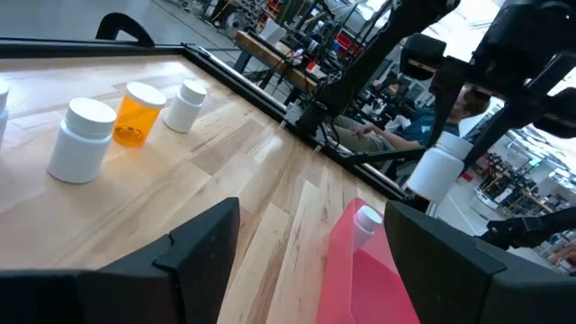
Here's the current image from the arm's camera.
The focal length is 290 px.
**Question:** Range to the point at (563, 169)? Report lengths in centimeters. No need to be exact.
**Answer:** Somewhere near 371 cm.

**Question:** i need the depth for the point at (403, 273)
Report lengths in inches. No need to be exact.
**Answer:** It's 4 in away.

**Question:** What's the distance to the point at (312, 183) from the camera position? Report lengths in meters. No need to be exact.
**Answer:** Approximately 0.57 m.

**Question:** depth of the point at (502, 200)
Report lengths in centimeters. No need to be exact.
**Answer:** Depth: 405 cm.

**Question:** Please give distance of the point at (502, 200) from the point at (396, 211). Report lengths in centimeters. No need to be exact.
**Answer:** The distance is about 495 cm.

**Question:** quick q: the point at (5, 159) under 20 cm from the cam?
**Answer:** no

